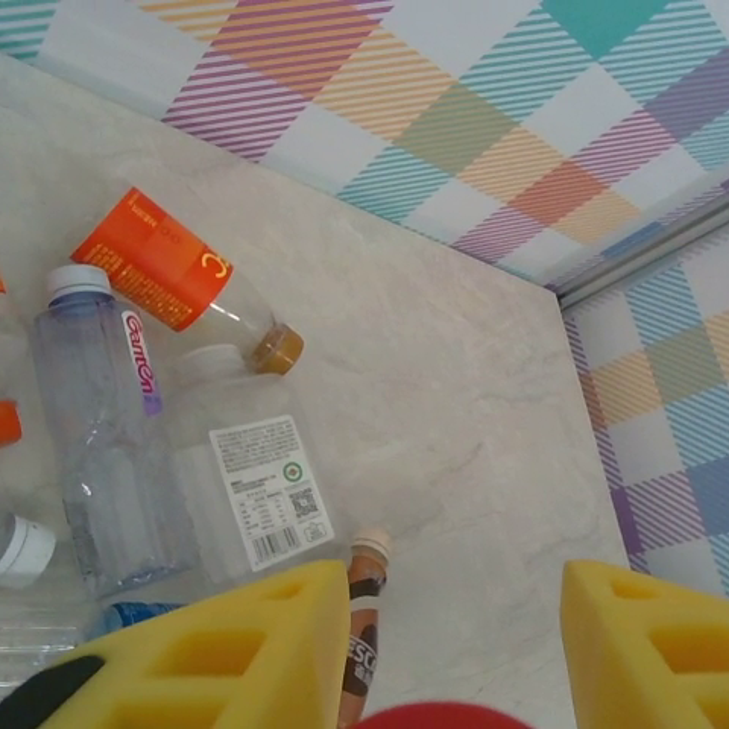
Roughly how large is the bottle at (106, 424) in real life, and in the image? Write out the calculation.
Actual size: about 17.8 cm
Edges: (69, 266), (143, 583)
Size in pixels = sqrt((143 - 69)^2 + (583 - 266)^2) = 326 px
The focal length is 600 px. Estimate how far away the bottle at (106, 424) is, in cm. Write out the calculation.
Depth = focal length * actual size / size in pixels = 600 * 17.8 / 326 = 32.8 cm
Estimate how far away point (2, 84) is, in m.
0.386
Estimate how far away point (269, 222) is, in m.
0.512
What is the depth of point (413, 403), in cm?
55.7
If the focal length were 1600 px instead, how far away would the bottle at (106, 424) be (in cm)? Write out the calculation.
Depth = focal length * actual size / size in pixels = 1600 * 17.8 / 326 = 87.4 cm
